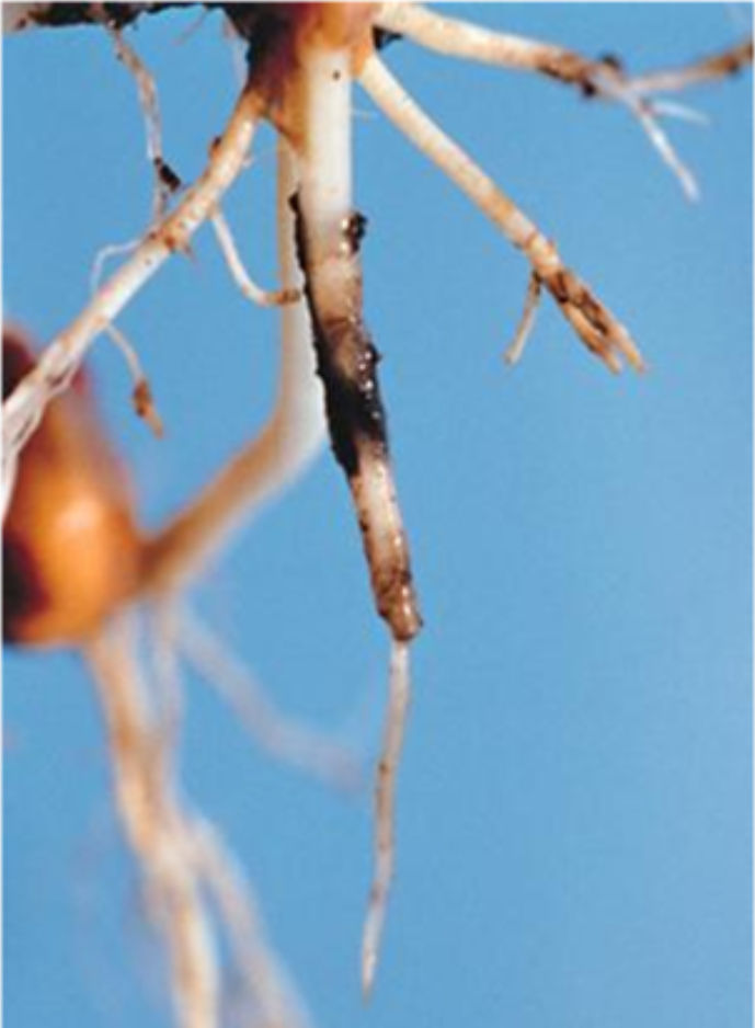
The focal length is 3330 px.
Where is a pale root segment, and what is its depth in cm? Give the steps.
Location: (351, 365)
Opposite edges: (320, 12), (366, 986)
Apparent size = sqrt((366 - 320)^2 + (986 - 12)^2) = 975 px
Real size ≈ 3.3 cm
Distance from the camera = focal length * real size / apparent size = 3330 * 3.3 / 975 = 11.3 cm
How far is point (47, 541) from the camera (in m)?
0.137
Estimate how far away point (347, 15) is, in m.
0.111
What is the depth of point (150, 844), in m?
0.145
